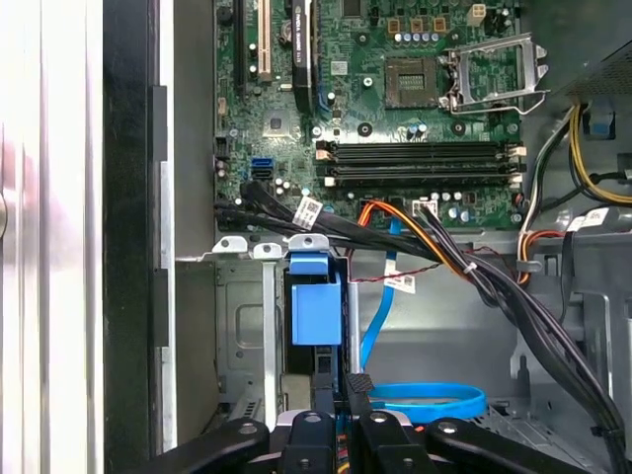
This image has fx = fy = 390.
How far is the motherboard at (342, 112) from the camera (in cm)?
31.2
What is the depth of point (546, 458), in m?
0.094
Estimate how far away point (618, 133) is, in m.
0.321
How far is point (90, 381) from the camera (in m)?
0.330
